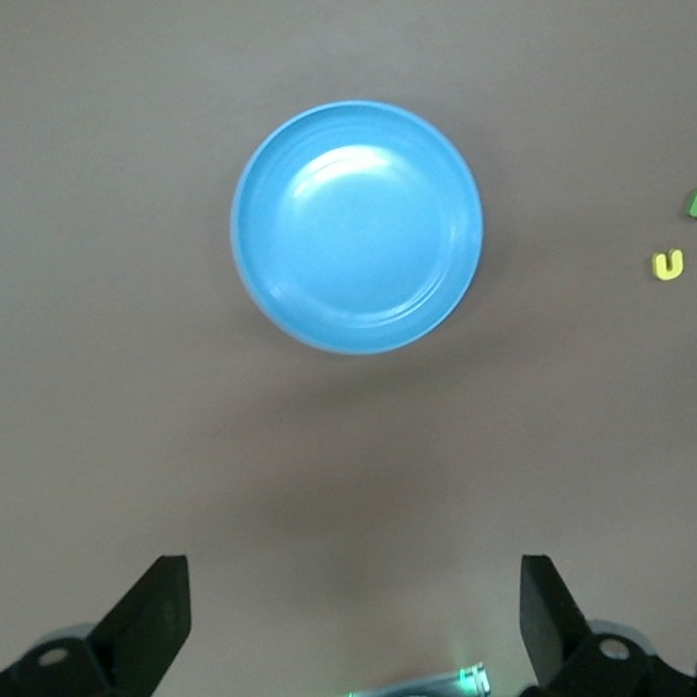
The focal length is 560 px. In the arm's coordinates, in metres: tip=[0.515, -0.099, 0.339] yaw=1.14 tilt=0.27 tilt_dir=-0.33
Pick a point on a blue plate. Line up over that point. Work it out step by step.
Blue plate: at (356, 204)
Spot straight below the gripper: (367, 292)
Error right in the picture ~ -0.007 m
Error up in the picture ~ 0.073 m
Picture right, in the arm's axes = (cos(yaw), sin(yaw)) = (cos(1.14), sin(1.14)) = (0.418, 0.909)
Picture up, in the arm's axes = (-sin(yaw), cos(yaw)) = (-0.909, 0.418)
Move = error right * picture right + error up * picture up = -0.007 * (0.418, 0.909) + 0.073 * (-0.909, 0.418) = (-0.069, 0.024) m
Target = tip + move = (0.515, -0.099) + (-0.069, 0.024) = (0.446, -0.075) m
Length of the move = sqrt((-0.069)**2 + 0.024**2) = 0.073 m
Lined up to begin with (within 0.02 m)? 0.073 >= 0.02, so no
